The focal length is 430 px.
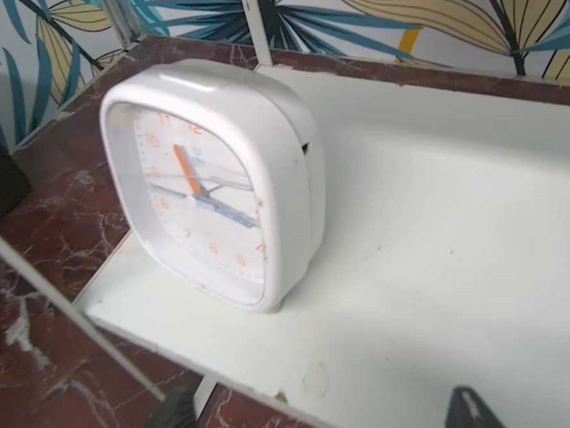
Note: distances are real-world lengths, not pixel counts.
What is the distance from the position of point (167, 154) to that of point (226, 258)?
0.051 metres

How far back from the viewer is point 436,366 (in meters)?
0.173

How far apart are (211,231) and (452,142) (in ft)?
0.468

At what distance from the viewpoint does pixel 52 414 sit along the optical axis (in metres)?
0.380

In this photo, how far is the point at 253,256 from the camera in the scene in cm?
18.9

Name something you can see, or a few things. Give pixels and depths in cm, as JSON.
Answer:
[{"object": "white clock", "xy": [214, 185], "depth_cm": 17.6}]

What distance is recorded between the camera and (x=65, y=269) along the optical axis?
0.468 m

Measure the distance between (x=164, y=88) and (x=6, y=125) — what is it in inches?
25.38

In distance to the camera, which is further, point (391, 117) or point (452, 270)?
point (391, 117)

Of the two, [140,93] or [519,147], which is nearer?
[140,93]

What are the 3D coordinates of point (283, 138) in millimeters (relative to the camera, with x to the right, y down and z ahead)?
(0, -25, 150)

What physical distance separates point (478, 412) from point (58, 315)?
43.4 cm

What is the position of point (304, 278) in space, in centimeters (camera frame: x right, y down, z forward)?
(1.0, 2.7, 20.9)

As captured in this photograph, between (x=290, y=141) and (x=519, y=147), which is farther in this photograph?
(x=519, y=147)

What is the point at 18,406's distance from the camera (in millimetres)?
389

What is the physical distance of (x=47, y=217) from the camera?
0.520 m

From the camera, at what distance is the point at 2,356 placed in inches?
16.64

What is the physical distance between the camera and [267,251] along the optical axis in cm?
16.1
